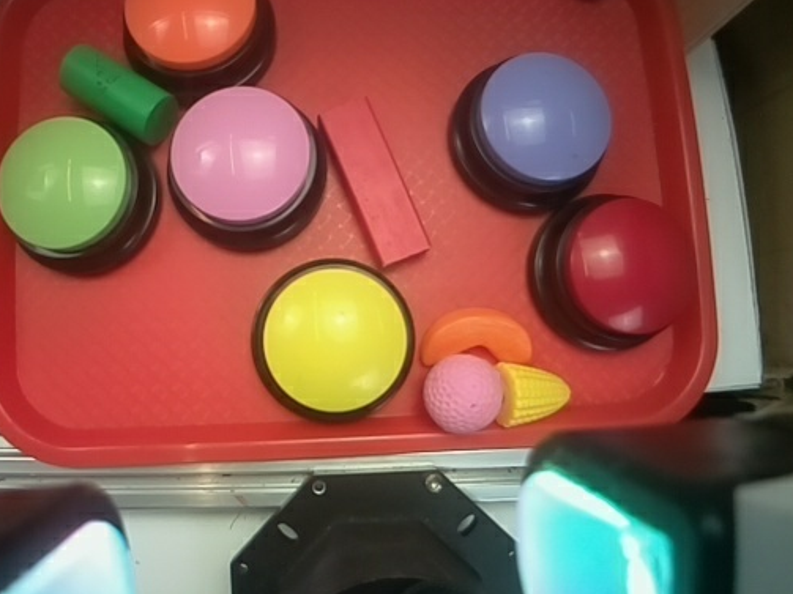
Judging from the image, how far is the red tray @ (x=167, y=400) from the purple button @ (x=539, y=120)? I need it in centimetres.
About 24.6 centimetres

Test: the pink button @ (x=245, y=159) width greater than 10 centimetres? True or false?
False

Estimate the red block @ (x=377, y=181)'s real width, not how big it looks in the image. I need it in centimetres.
About 2.8 centimetres

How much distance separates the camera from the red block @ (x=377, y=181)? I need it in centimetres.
About 27.5 centimetres

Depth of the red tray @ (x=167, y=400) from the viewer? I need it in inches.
About 11.2 inches

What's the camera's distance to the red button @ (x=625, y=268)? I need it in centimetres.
About 25.9 centimetres

